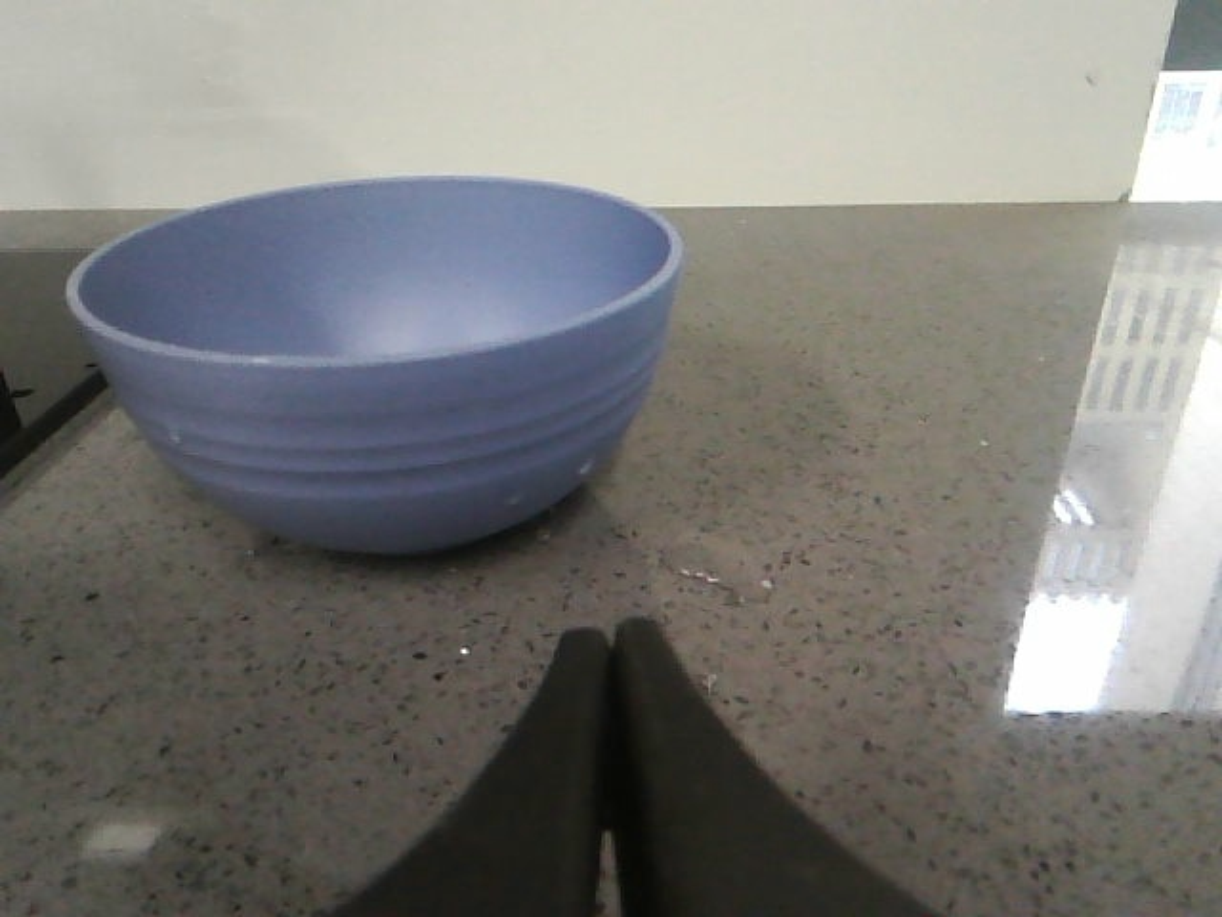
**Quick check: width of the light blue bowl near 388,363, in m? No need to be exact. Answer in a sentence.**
For the light blue bowl near 388,363, the width is 0.12 m.

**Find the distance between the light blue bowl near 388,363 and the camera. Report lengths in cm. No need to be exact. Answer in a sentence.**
In this image, the depth of the light blue bowl near 388,363 is roughly 19 cm.

